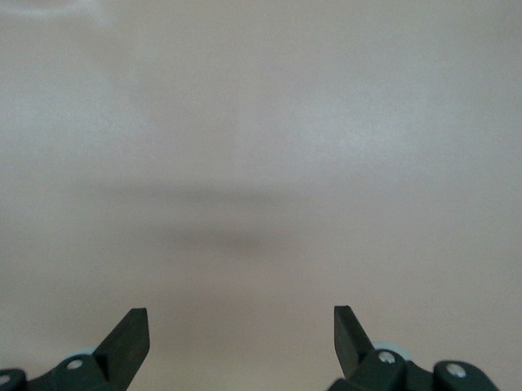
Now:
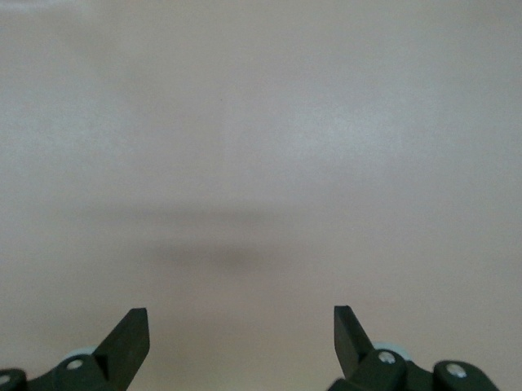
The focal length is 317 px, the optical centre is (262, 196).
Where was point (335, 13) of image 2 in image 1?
[353, 26]
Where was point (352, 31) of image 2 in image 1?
[370, 45]
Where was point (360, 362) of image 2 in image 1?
on the gripper
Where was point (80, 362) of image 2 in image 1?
on the gripper
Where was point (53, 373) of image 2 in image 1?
on the gripper
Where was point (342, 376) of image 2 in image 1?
on the gripper
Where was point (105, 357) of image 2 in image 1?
on the gripper
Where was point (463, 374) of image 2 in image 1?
on the gripper
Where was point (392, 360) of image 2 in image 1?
on the gripper
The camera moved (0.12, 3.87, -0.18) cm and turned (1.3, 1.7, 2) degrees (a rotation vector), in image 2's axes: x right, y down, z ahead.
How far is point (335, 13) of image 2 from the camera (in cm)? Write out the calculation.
Same point in image 1: (353, 26)
Lens distortion: small
Without the rotation = (353, 26) rotated by (-1.3, -1.7, -2) degrees = (336, 34)
Disparity in y = 34 - 13 = 21 px
Pixels from centre = 34 - 196 = -162 px
Depth = (focal length · move down - pixels from centre · move ahead) / disparity = (317 · 3.87 - (-162) · (-0.18)) / 21 = (1226.79 - 29.16) / 21 = 1197.63 / 21 = 57.0 cm
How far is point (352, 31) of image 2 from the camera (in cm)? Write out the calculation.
Same point in image 1: (370, 45)
Lens distortion: small
Without the rotation = (370, 45) rotated by (-1.3, -1.7, -2) degrees = (353, 52)
Disparity in y = 52 - 31 = 21 px
Pixels from centre = 52 - 196 = -144 px
Depth = (focal length · move down - pixels from centre · move ahead) / disparity = (317 · 3.87 - (-144) · (-0.18)) / 21 = (1226.79 - 25.92) / 21 = 1200.87 / 21 = 57.2 cm
